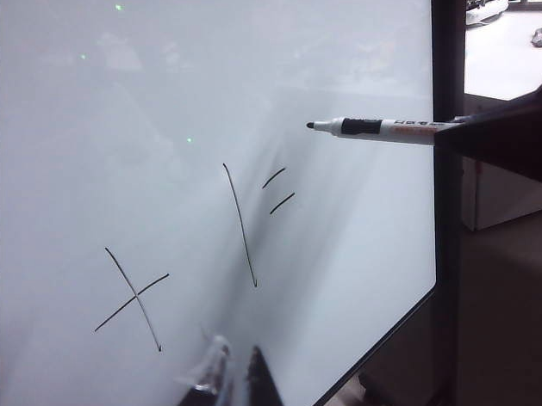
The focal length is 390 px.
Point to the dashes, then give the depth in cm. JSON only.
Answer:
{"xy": [281, 203], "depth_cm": 34.5}

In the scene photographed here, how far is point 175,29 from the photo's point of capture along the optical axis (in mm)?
244

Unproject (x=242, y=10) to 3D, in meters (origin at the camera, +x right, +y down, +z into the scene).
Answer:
(-0.019, -0.130, 0.266)

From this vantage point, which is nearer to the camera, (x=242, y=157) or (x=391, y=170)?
(x=242, y=157)

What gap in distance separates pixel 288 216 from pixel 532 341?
3.880 feet

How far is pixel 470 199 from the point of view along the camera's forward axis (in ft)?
4.989

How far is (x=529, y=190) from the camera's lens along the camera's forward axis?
1479mm

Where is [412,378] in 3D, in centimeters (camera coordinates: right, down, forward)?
(42.0, 52.1, 115.9)

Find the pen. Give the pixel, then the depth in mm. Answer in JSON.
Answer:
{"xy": [382, 127], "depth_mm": 270}

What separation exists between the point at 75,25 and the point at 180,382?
0.284 metres

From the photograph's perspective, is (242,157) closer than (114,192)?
No

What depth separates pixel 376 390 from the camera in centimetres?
117.0

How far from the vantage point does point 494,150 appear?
9.02 inches

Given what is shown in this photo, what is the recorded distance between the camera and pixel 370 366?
1217mm

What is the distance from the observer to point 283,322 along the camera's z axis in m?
0.401

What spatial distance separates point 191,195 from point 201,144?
39 millimetres

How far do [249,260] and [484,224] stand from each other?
4.882 feet

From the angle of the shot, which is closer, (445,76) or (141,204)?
(141,204)

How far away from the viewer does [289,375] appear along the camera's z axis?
43.6 centimetres
